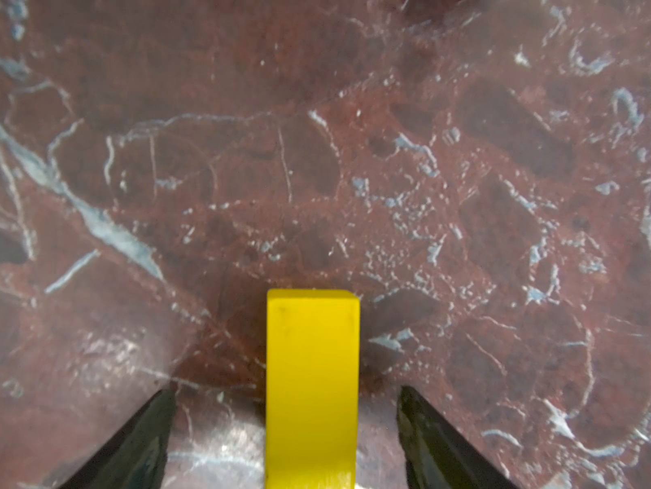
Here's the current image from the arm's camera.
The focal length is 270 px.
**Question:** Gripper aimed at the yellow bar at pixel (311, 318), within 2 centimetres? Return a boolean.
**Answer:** False

